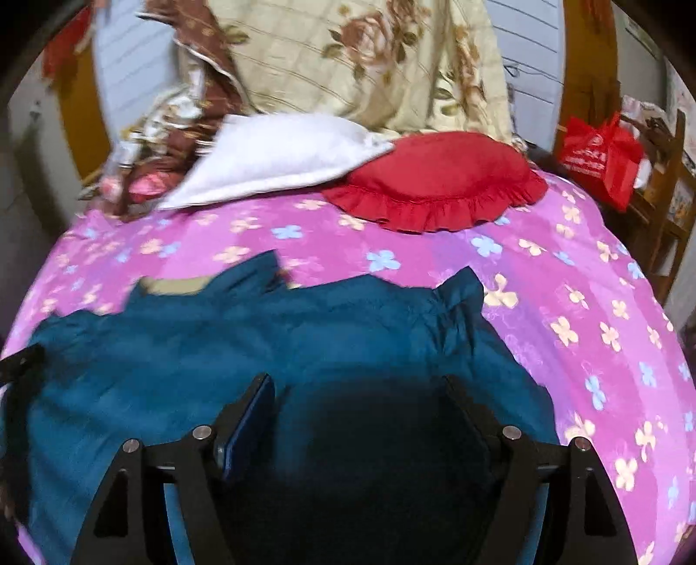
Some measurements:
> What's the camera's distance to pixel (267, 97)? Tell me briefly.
557 mm or so.
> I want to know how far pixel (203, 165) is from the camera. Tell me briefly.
About 422 mm from the camera.
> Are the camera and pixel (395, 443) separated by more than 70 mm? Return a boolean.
true
